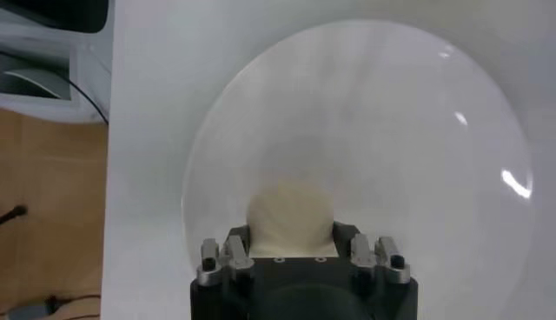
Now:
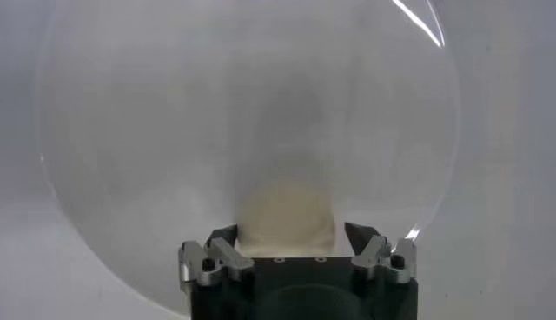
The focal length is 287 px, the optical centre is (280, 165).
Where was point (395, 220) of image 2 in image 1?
[459, 304]
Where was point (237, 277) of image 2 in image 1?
on the gripper
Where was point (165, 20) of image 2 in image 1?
[287, 114]
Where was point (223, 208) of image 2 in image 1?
hidden
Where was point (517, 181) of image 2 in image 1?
out of view
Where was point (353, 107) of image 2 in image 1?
[432, 197]
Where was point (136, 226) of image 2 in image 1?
hidden
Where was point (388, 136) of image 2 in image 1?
[461, 226]
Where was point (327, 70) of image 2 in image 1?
[413, 163]
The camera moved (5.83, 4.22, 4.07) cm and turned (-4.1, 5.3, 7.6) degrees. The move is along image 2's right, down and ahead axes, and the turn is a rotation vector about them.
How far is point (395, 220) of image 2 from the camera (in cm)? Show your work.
In image 1: (459, 304)
Lens distortion: small
Corrected for the turn = (459, 304) rotated by (4.1, -5.3, -7.6) degrees = (434, 252)
Disparity in x = 434 - 395 = 39 px
Pixels from centre = 434 - 280 = 154 px
Depth = (focal length · move right - pixels from centre · move ahead) / disparity = (287 · 5.83 - 154 · 4.07) / 39 = (1673.21 - 626.78) / 39 = 1046.43 / 39 = 26.8 cm
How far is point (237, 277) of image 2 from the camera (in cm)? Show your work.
In image 1: it moves with the camera, so can't triangulate
Depth ≈ 14.6 cm
